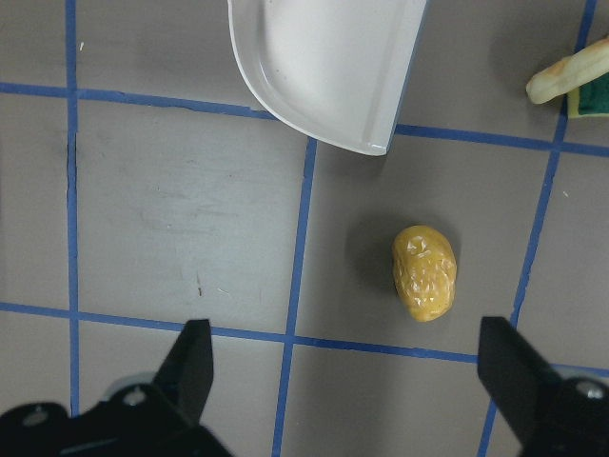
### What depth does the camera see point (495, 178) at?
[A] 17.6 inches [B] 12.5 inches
[A]

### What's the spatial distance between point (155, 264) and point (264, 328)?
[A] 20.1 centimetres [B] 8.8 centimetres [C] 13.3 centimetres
[C]

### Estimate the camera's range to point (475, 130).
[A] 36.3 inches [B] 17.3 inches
[B]

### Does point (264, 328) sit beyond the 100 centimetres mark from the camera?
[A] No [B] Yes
[A]

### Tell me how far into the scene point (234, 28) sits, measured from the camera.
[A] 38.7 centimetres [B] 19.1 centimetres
[A]

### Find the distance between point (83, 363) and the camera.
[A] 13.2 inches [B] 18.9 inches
[B]

